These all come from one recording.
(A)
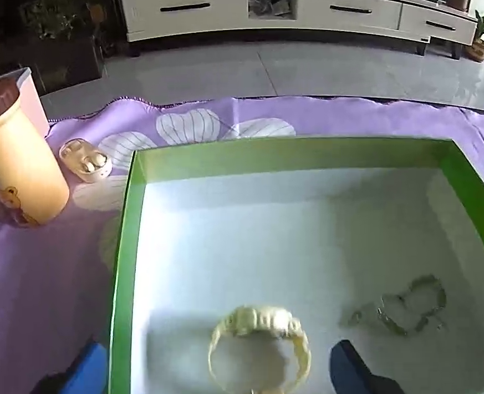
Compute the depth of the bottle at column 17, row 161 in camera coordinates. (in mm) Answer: 250
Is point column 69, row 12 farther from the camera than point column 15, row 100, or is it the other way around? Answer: point column 69, row 12
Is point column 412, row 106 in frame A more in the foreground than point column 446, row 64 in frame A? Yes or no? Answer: yes
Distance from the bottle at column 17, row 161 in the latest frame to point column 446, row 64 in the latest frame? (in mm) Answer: 2263
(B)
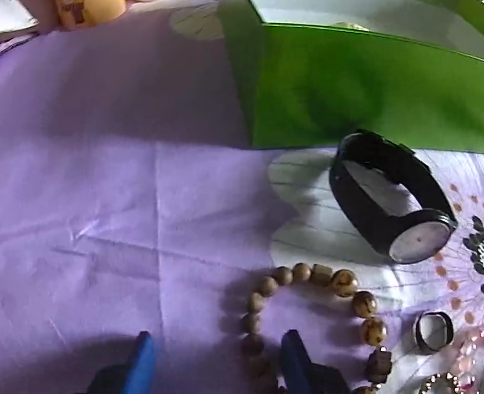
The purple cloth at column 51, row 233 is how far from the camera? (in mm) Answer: 145
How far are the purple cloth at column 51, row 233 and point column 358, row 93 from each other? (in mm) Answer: 163
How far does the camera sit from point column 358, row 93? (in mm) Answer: 157
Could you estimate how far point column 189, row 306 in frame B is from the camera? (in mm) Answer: 128
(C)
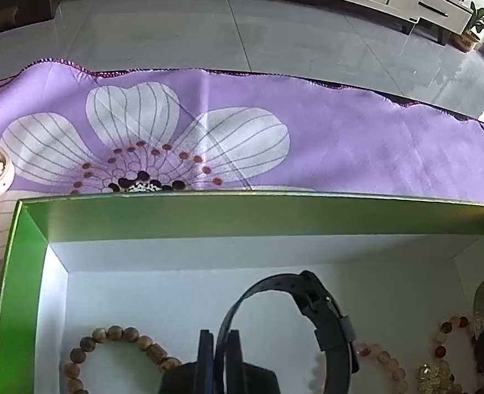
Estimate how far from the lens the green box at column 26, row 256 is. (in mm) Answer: 114
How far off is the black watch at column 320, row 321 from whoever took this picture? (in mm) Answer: 126
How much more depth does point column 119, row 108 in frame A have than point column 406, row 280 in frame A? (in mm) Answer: 156
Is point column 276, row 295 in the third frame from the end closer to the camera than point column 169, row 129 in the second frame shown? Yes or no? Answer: no
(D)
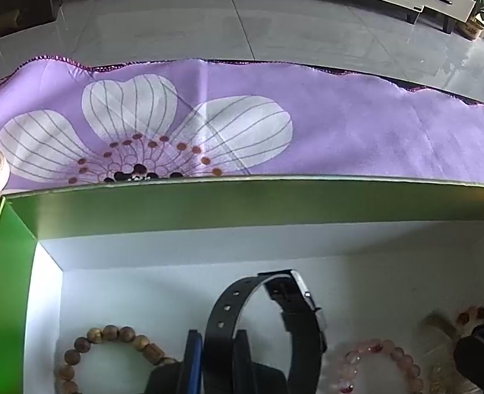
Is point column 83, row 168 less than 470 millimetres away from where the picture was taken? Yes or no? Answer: yes
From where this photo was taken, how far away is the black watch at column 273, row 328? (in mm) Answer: 156
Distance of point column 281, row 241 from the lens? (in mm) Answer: 165
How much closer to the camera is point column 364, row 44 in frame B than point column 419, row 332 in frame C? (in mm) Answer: 53
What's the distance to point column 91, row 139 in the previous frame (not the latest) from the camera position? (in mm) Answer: 231
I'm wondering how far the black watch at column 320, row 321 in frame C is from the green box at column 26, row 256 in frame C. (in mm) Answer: 121
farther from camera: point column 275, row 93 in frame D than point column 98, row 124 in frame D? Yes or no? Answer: yes
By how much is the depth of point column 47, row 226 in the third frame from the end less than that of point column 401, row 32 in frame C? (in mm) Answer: 1532
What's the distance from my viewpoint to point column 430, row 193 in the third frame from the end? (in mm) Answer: 155
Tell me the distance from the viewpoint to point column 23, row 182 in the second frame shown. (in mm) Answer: 164
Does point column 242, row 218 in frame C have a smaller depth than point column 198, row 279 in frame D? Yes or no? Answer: yes
